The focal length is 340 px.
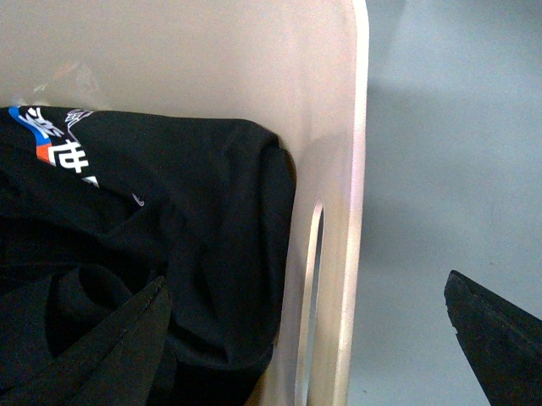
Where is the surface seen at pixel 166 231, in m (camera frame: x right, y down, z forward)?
(-0.081, 0.019, 0.261)

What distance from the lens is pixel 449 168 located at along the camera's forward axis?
32.9cm

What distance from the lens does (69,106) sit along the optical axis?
0.267 m

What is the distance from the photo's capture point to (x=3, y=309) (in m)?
0.226

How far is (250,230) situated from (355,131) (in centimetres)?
13.1

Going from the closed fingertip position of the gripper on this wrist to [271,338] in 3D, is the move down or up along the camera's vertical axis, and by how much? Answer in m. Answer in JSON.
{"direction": "down", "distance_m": 0.060}

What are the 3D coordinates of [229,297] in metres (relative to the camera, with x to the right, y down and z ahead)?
(-0.025, 0.054, 0.202)

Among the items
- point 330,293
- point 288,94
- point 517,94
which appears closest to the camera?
point 330,293

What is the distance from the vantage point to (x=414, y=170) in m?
0.328

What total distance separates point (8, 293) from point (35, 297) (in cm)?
2.7

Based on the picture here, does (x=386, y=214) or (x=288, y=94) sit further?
(x=386, y=214)

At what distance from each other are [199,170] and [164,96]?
0.057 meters

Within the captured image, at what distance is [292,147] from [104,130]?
13.9cm

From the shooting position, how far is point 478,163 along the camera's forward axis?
0.329 meters

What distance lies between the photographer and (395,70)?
1.118 feet

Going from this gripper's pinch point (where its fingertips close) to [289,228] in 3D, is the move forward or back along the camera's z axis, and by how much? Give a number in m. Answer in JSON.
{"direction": "forward", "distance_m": 0.116}

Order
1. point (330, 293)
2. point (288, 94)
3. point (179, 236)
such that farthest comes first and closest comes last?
1. point (179, 236)
2. point (288, 94)
3. point (330, 293)

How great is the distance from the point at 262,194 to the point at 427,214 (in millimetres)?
190

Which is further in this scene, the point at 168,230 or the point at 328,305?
the point at 168,230

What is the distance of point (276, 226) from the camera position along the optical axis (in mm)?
213

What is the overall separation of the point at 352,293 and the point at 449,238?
28.0cm

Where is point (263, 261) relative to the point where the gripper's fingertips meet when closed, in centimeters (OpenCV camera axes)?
(-1.3, 1.2, 11.2)

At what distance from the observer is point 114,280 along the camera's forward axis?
239mm

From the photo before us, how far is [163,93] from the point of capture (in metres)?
0.231

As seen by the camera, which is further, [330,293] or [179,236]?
[179,236]

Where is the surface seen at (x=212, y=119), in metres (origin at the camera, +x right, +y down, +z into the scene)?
(-0.044, -0.066, 0.253)

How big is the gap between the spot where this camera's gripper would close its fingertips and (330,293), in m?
0.011
